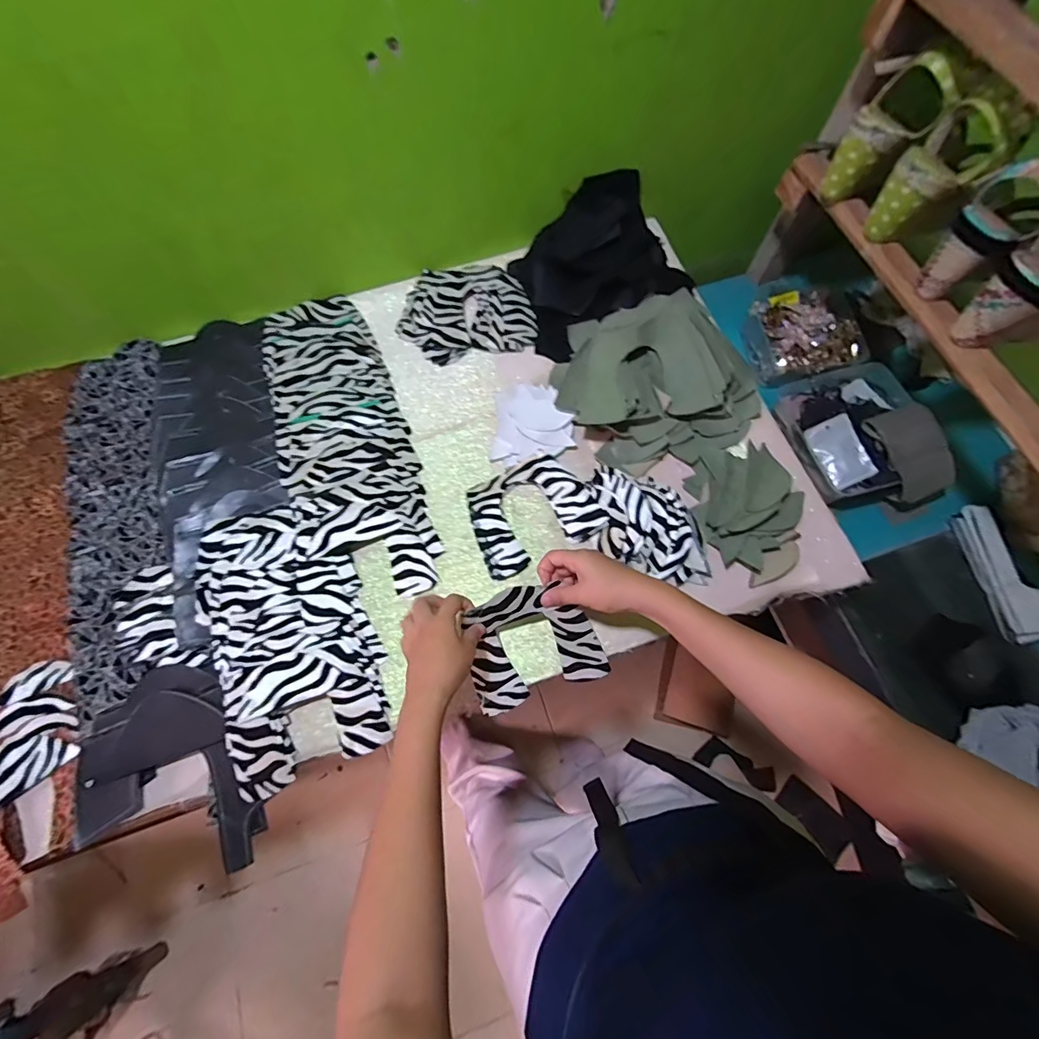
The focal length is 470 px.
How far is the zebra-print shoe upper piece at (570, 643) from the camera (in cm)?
52.8
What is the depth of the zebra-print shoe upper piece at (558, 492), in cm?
58.5
